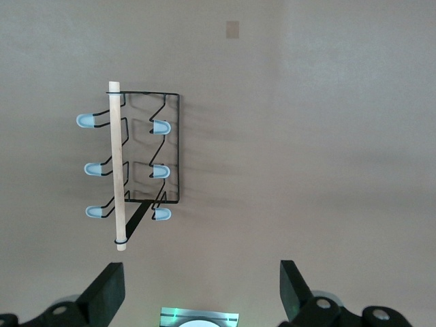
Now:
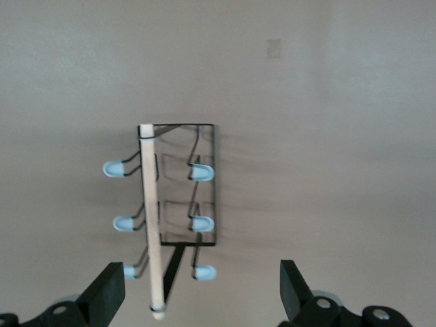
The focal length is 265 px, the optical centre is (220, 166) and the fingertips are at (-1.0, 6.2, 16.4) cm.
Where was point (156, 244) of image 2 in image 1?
[120, 185]
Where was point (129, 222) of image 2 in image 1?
[98, 168]
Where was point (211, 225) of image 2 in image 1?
[169, 173]
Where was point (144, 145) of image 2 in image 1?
[111, 99]
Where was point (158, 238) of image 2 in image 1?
[122, 182]
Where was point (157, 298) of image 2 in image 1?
[120, 231]
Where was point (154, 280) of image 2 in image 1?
[118, 216]
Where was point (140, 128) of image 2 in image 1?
[109, 84]
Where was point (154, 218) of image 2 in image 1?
[119, 162]
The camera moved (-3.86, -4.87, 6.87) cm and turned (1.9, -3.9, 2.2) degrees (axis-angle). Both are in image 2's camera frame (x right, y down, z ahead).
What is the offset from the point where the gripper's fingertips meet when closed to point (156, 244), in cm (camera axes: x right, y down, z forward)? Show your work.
Same point in image 1: (120, 185)
Lens distortion: small
With the camera's turn undone = (120, 185) rotated by (-1.9, 3.9, -2.2) degrees = (141, 197)
Shift in y = 197 − 244 = -47 px
Pixels from centre = 197 − 166 = 31 px
Depth = (focal length × move down − pixels from centre × move ahead) ÷ shift = (265 × (-4.87) − 31 × 6.87) ÷ (-47) = (-1290.55 − 212.97) ÷ (-47) = -1503.52 ÷ (-47) = 32.0 cm
Right of the camera = (x − centre x) × depth ÷ focal length = (156 − 220) × 32.0 ÷ 265 = -7.7 cm
Down from the camera = (y − centre y) × depth ÷ focal length = (244 − 166) × 32.0 ÷ 265 = 9.4 cm
From the fingertips = (right, down, depth) − fingertips = (-7.7, 9.4, 32.0) − (-1.0, 6.2, 16.4) = (-6.7, 3.2, 15.6) cm
Between the fingers? no
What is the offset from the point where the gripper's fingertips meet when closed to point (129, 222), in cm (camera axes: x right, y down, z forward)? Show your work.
Same point in image 1: (98, 168)
Lens distortion: small
With the camera's turn undone = (98, 168) rotated by (-1.9, 3.9, -2.2) degrees = (119, 181)
Shift in y = 181 − 222 = -41 px
Pixels from centre = 181 − 166 = 15 px
Depth = (focal length × move down − pixels from centre × move ahead) ÷ shift = (265 × (-4.87) − 15 × 6.87) ÷ (-41) = (-1290.55 − 103.05) ÷ (-41) = -1393.6 ÷ (-41) = 34.0 cm
Right of the camera = (x − centre x) × depth ÷ focal length = (129 − 220) × 34.0 ÷ 265 = -11.7 cm
Down from the camera = (y − centre y) × depth ÷ focal length = (222 − 166) × 34.0 ÷ 265 = 7.2 cm
From the fingertips = (right, down, depth) − fingertips = (-11.7, 7.2, 34.0) − (-1.0, 6.2, 16.4) = (-10.7, 1.0, 17.6) cm
Between the fingers? no
